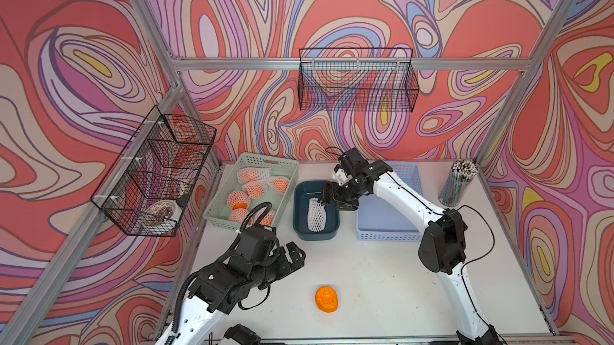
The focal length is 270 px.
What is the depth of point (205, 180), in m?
1.178
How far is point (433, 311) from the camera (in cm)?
82.8
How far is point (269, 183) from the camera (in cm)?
109.3
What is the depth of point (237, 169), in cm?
111.7
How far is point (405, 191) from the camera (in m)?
0.647
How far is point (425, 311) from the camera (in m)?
0.833
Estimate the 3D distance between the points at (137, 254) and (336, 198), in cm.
58.6
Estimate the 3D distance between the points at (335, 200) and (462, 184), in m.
0.484
